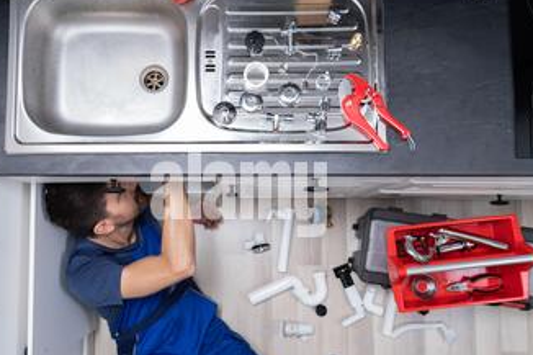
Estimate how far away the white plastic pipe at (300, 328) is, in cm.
173.4
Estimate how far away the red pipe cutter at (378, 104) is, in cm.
97.7
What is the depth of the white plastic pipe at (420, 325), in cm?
174.7
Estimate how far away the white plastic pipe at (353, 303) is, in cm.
174.1
